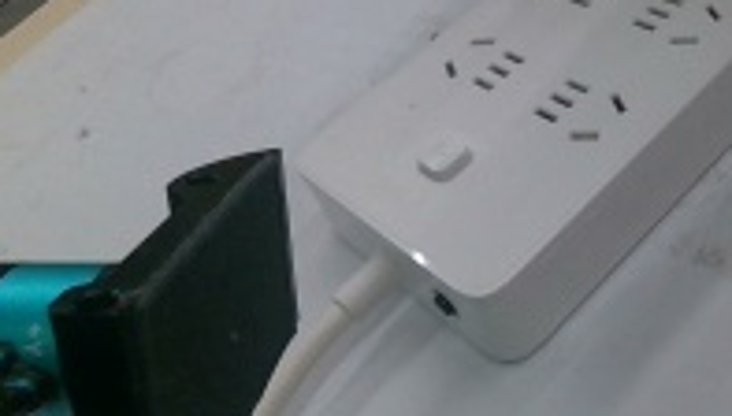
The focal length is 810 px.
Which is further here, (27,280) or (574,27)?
(574,27)

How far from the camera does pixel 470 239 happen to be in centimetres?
19.4

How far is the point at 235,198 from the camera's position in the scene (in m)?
0.096

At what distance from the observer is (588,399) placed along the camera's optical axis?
187 mm

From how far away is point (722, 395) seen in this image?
0.174m

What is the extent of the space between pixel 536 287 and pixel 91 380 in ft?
0.424

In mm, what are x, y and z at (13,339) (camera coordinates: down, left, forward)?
(13, 34, 86)

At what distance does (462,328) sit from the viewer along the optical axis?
0.671 feet

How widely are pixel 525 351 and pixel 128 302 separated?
0.457 feet

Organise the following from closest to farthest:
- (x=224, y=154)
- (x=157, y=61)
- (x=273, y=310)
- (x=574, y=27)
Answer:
(x=273, y=310), (x=574, y=27), (x=224, y=154), (x=157, y=61)

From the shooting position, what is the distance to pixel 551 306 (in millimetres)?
196

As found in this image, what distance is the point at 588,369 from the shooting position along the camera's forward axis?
0.192 m

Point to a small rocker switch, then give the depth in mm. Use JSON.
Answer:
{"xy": [447, 154], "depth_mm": 212}

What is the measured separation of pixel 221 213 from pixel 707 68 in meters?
0.154

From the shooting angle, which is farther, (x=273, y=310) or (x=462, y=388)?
(x=462, y=388)

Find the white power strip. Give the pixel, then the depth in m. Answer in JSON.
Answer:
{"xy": [655, 61], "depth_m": 0.209}

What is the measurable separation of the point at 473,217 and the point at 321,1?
183mm

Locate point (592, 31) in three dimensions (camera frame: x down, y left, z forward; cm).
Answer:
(-5.1, -6.6, 22.6)

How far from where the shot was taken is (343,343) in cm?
22.7
